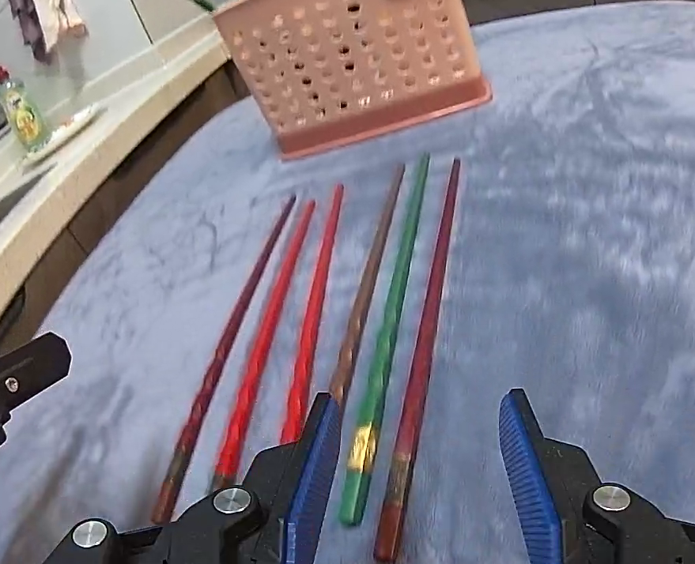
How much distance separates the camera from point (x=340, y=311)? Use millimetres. 238 millimetres.
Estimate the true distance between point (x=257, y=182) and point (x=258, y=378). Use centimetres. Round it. 22 centimetres.
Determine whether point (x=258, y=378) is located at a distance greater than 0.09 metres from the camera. Yes.
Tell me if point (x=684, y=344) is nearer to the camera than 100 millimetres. No.
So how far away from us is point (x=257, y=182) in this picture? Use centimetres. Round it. 40 centimetres.
